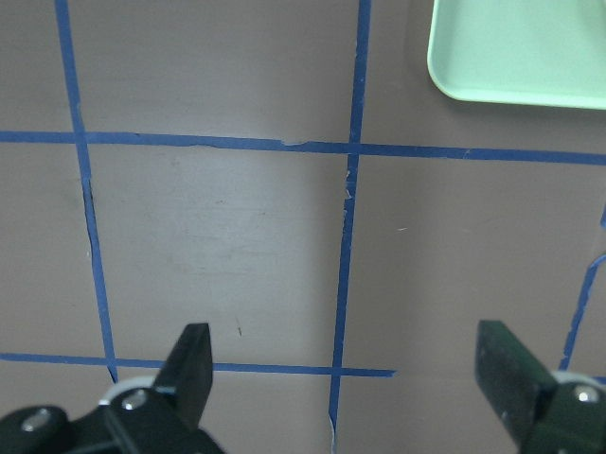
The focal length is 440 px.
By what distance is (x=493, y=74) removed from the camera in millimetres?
365

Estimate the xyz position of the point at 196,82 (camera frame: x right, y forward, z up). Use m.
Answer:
(-0.096, 0.371, 0.120)

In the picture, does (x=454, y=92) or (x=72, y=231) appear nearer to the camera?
(x=454, y=92)

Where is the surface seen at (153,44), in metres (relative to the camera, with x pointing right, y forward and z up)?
(-0.128, 0.361, 0.148)

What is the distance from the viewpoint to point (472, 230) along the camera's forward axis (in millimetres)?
415

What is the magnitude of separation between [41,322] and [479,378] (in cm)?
45.3

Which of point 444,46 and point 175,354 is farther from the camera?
point 444,46

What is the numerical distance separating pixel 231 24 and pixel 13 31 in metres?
0.178

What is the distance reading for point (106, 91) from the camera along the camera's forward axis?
0.373 metres

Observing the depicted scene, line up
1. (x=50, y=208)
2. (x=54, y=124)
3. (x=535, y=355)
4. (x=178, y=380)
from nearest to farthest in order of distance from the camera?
(x=178, y=380), (x=54, y=124), (x=50, y=208), (x=535, y=355)

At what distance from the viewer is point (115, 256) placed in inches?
16.66

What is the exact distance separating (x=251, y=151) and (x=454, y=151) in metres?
0.179

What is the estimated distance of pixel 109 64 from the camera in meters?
0.366

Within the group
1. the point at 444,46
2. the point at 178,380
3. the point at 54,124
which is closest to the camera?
the point at 178,380

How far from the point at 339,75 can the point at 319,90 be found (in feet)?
0.067

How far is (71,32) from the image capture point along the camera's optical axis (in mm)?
358

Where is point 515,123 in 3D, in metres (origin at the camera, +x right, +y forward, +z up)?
(0.176, 0.381, 0.088)

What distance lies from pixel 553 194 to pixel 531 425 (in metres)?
0.354

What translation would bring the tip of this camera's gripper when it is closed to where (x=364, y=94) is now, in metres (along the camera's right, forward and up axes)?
(0.033, 0.214, 0.149)

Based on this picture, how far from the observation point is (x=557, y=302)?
0.440 meters

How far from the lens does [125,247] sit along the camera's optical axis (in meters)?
0.419

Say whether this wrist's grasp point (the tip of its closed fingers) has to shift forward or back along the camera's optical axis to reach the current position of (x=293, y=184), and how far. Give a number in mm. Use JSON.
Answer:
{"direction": "forward", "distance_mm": 240}

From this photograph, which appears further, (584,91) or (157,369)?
(157,369)

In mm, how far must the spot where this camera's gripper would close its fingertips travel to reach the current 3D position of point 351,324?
298

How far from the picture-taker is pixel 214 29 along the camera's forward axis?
357mm

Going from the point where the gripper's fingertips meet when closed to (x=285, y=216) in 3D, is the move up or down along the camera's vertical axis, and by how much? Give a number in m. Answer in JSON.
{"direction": "up", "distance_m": 0.047}

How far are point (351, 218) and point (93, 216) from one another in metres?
0.239
